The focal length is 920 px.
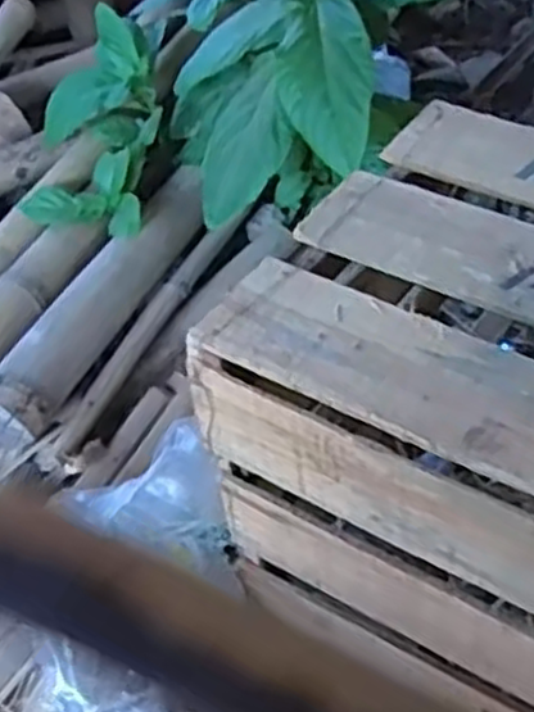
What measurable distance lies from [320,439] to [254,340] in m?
0.079

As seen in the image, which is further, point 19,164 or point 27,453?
point 19,164

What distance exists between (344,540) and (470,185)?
11.45 inches

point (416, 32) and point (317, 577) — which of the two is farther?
point (416, 32)

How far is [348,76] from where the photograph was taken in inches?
38.43

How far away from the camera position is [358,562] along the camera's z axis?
66.0 centimetres

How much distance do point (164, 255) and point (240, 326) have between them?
1.748 ft

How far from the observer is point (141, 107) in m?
1.249

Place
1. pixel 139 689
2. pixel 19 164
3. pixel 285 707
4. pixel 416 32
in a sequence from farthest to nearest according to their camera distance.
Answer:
pixel 416 32
pixel 19 164
pixel 139 689
pixel 285 707

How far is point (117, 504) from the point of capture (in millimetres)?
752

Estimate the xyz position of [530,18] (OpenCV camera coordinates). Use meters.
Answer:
(0.467, -0.599, 1.603)

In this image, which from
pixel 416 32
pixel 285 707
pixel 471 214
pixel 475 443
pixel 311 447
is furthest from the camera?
pixel 416 32

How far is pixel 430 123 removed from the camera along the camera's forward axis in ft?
2.486

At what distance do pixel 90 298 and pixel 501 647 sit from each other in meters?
0.622

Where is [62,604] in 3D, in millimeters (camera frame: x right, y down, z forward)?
(-59, 72, 271)

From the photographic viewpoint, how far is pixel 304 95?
3.303 feet

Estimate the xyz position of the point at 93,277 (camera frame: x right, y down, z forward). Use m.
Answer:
(-0.199, -0.090, 1.073)

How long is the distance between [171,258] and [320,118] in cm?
26.5

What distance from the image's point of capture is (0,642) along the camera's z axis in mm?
871

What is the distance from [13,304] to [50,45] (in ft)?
2.546

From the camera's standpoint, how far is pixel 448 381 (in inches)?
22.20

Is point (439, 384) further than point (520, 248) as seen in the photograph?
No

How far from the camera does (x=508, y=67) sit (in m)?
1.454
